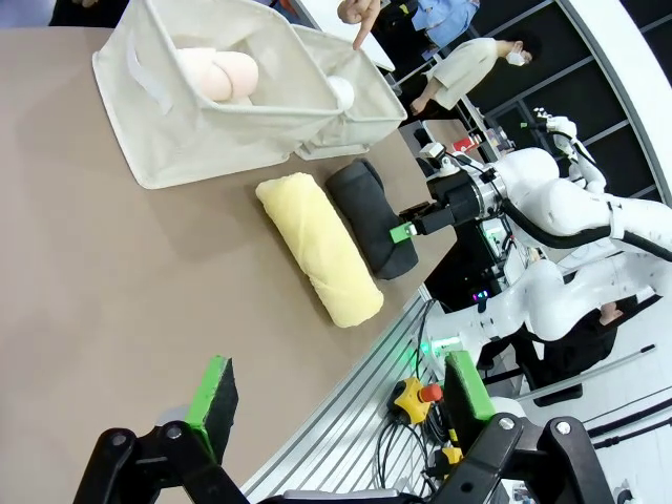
I want to know how far the pink towel near column 226, row 76 is from the point at column 152, row 455. Give it in cm. -> 49.0 centimetres
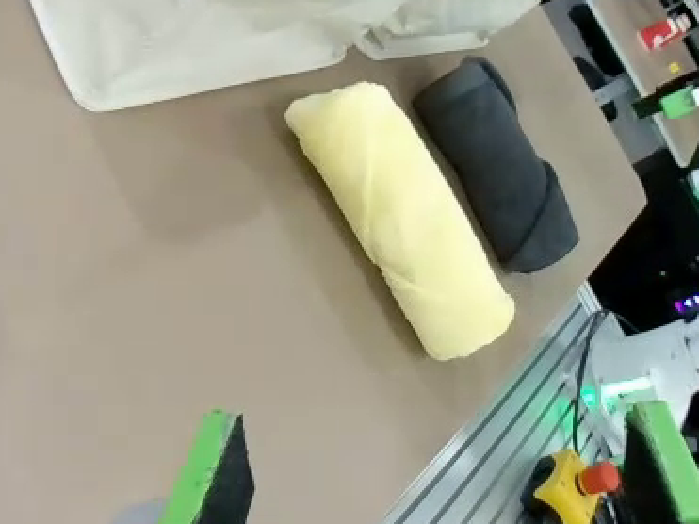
I want to know how far the yellow towel near column 400, row 213 is from the point at column 34, row 470. Give it in cm. -> 29.6 centimetres
